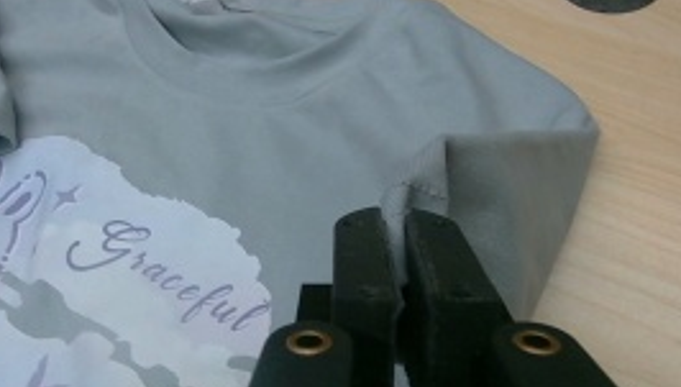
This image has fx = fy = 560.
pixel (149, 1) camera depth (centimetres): 29
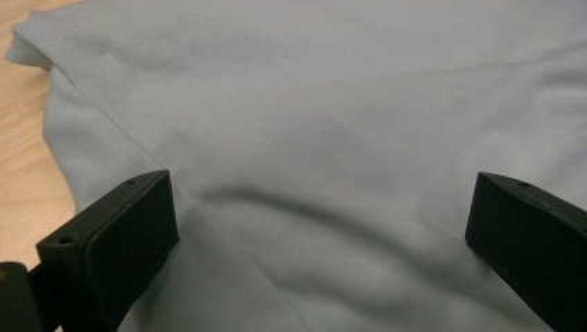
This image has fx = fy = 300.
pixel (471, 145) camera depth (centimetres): 13
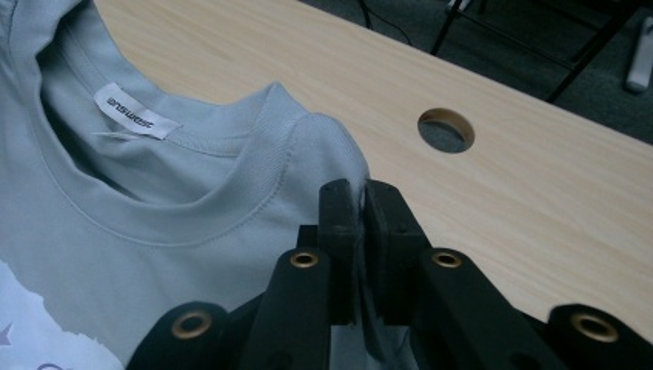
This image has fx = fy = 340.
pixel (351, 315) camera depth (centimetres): 8
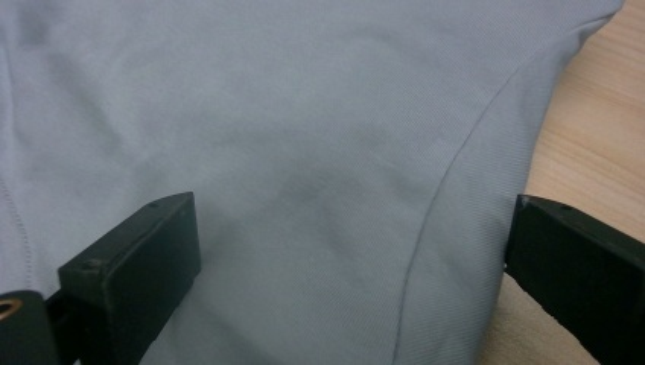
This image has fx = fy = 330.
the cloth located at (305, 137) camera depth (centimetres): 11
